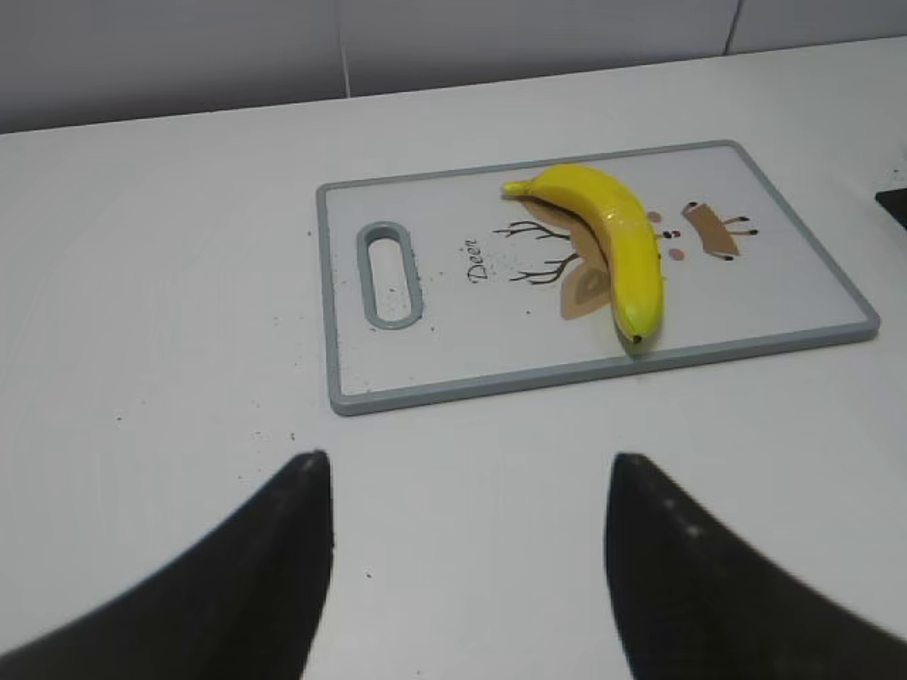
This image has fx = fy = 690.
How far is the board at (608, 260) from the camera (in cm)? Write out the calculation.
Actual span ≈ 36.3 cm
Edges: (323, 302), (809, 231)
Apparent span = sqrt((809 - 323)^2 + (302 - 231)^2) = 491 px
Depth = focal length * actual span / apparent span = 690 * 36.3 / 491 = 51.0 cm
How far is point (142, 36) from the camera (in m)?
0.622
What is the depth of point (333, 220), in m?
0.539
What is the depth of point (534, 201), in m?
0.550
